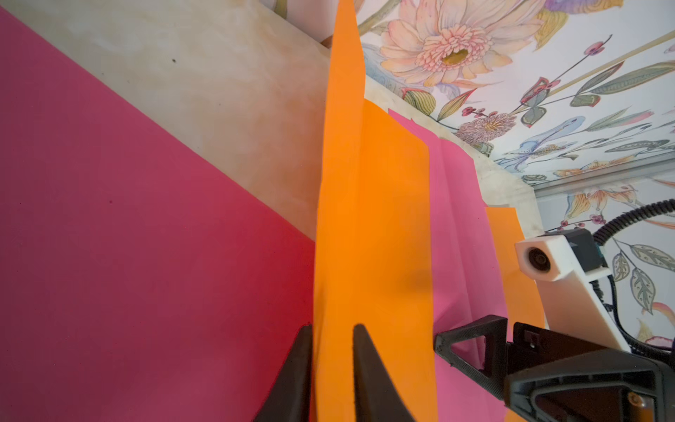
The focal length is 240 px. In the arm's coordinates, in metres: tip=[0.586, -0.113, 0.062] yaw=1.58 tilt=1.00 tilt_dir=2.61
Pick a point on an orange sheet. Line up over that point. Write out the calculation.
Orange sheet: pixel (373, 241)
Spot straight below the gripper: (281, 327)
Gap right in the image ~ 0.072 m
Gap up in the image ~ 0.053 m
Image right, in the arm's axes = (cos(yaw), sin(yaw)) = (cos(1.58), sin(1.58)) = (-0.009, 1.000)
Image up, in the arm's axes = (-sin(yaw), cos(yaw)) = (-1.000, -0.009)
Move = gap right * image right + gap up * image up = 0.072 * (-0.009, 1.000) + 0.053 * (-1.000, -0.009) = (-0.054, 0.072) m
New position = tip + move = (0.586, -0.113) + (-0.054, 0.072) = (0.532, -0.041) m
Distance to move = sqrt((-0.054)**2 + 0.072**2) = 0.090 m
Lined up before moving (within 0.02 m)? 0.090 >= 0.02, so no
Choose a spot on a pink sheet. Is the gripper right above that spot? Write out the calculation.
Pink sheet: pixel (465, 266)
Spot straight below the gripper: (281, 327)
Gap right in the image ~ 0.229 m
Gap up in the image ~ 0.045 m
Image right, in the arm's axes = (cos(yaw), sin(yaw)) = (cos(1.58), sin(1.58)) = (-0.009, 1.000)
Image up, in the arm's axes = (-sin(yaw), cos(yaw)) = (-1.000, -0.009)
Move = gap right * image right + gap up * image up = 0.229 * (-0.009, 1.000) + 0.045 * (-1.000, -0.009) = (-0.047, 0.229) m
New position = tip + move = (0.586, -0.113) + (-0.047, 0.229) = (0.539, 0.116) m
Distance to move = sqrt((-0.047)**2 + 0.229**2) = 0.234 m
Lined up (within 0.02 m)? 0.234 >= 0.02, so no
